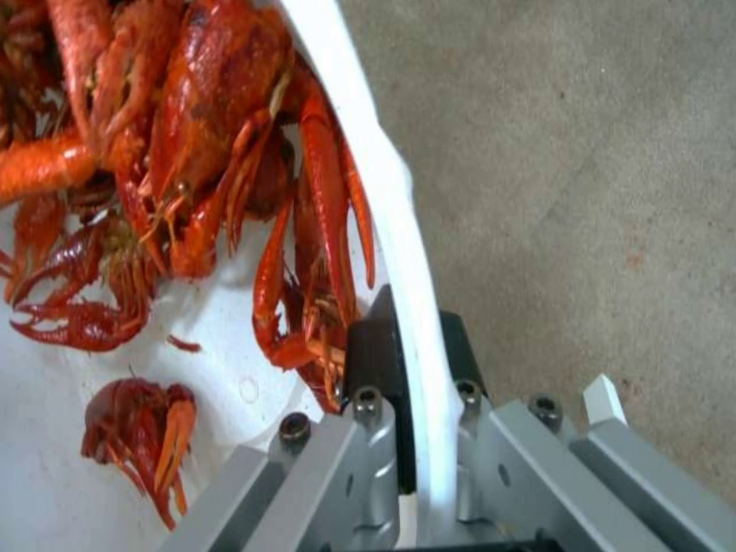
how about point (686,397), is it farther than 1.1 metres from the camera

No.

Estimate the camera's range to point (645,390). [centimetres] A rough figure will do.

66

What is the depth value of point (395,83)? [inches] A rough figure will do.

26

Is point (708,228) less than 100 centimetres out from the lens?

Yes.

